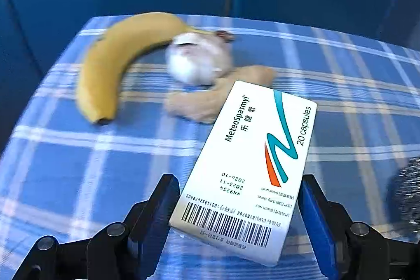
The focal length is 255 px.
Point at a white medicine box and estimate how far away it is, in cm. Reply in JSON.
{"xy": [250, 174], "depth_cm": 11.1}
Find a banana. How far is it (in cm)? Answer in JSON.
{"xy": [110, 66], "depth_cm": 18.8}
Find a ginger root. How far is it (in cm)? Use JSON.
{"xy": [200, 104], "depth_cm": 18.2}
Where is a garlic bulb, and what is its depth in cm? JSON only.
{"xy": [198, 62], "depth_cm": 19.5}
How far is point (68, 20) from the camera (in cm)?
33.0
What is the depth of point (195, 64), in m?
0.195
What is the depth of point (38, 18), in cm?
29.8
